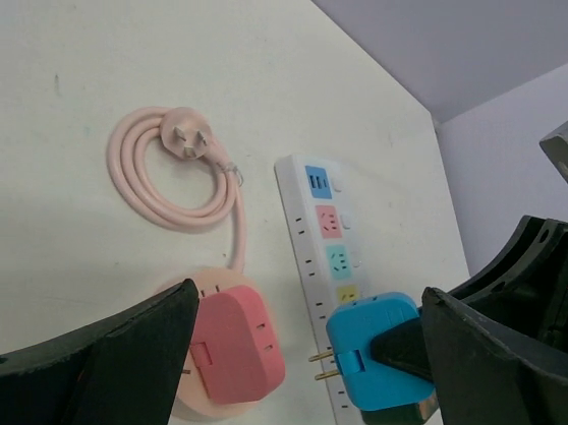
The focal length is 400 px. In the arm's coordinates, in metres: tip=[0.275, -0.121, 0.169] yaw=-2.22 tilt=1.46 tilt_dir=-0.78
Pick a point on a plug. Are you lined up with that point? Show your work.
Plug: pixel (377, 386)
Going straight down, the gripper lands at: (113, 357)
Gap right in the picture ≈ 0.106 m
Gap up in the picture ≈ -0.014 m
Picture right, in the arm's axes = (cos(yaw), sin(yaw)) = (cos(-2.22), sin(-2.22)) = (-0.605, -0.797)
Picture up, in the arm's axes = (-sin(yaw), cos(yaw)) = (0.797, -0.605)
Move = gap right × picture right + gap up × picture up = 0.106 × (-0.605, -0.797) + (-0.014) × (0.797, -0.605) = (-0.075, -0.076) m
Goal = tip + move = (0.275, -0.121) + (-0.075, -0.076) = (0.200, -0.197) m
Length of the move = √((-0.075)² + (-0.076)²) = 0.107 m
Lined up (within 0.02 m)? 0.107 ≥ 0.02, so no
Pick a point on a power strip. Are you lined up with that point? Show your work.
Power strip: pixel (320, 218)
Going straight down, the gripper lands at: (113, 357)
Gap right in the picture ≈ 0.144 m
Gap up in the picture ≈ 0.161 m
Picture right, in the arm's axes = (cos(yaw), sin(yaw)) = (cos(-2.22), sin(-2.22)) = (-0.605, -0.797)
Picture up, in the arm's axes = (-sin(yaw), cos(yaw)) = (0.797, -0.605)
Move = gap right × picture right + gap up × picture up = 0.144 × (-0.605, -0.797) + 0.161 × (0.797, -0.605) = (0.041, -0.212) m
Goal = tip + move = (0.275, -0.121) + (0.041, -0.212) = (0.316, -0.333) m
Length of the move = √(0.041² + (-0.212)²) = 0.216 m
Lined up (within 0.02 m)? 0.216 ≥ 0.02, so no
